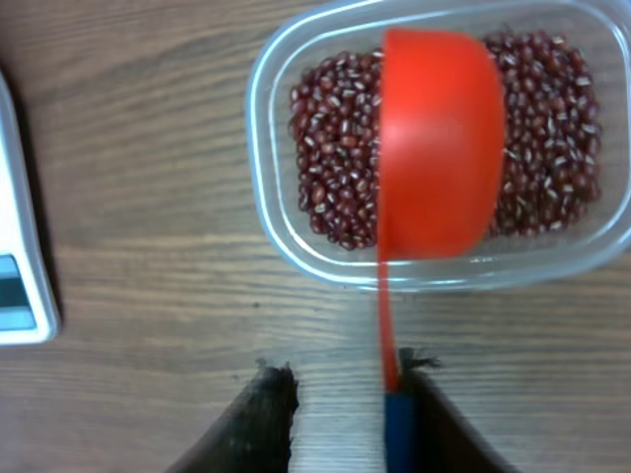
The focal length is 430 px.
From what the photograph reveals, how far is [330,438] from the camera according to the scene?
0.269 m

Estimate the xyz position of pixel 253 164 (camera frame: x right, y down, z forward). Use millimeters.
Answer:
(-26, -30, 181)

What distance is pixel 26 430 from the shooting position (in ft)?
1.081

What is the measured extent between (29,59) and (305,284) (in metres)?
0.230

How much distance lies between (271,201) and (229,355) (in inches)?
5.42

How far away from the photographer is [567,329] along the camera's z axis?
225mm

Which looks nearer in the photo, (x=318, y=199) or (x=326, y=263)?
(x=326, y=263)

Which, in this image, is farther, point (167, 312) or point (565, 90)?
point (167, 312)

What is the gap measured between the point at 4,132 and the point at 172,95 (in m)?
0.106

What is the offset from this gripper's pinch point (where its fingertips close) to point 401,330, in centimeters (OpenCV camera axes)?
(4.3, 2.1, 15.4)

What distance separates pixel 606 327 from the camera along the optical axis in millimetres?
219

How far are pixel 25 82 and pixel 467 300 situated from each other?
12.26 inches

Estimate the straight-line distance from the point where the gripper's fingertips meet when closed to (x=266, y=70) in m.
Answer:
0.133

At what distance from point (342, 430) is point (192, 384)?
0.338 ft

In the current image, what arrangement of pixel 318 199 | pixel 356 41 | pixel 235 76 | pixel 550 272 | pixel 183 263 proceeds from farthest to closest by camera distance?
pixel 183 263 → pixel 235 76 → pixel 318 199 → pixel 356 41 → pixel 550 272

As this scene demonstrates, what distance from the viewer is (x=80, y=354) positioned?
30.9cm

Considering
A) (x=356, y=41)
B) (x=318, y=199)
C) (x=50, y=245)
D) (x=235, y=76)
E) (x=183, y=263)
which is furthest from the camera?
(x=50, y=245)

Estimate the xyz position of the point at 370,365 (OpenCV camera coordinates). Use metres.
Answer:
(0.033, 0.078, 0.256)

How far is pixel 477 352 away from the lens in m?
0.239

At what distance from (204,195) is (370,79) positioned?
0.130 m

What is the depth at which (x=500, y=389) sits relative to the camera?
23.8cm

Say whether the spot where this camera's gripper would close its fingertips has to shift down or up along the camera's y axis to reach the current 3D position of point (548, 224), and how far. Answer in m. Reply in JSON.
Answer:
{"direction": "up", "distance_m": 0.040}

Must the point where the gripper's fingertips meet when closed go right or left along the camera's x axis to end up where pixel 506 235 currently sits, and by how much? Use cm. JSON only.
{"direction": "right", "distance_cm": 8.1}

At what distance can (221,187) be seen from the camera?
0.267 m

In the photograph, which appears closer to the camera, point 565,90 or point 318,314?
point 565,90

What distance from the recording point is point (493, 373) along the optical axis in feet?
0.781

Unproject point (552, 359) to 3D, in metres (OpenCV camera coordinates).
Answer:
(0.133, 0.069, 0.229)
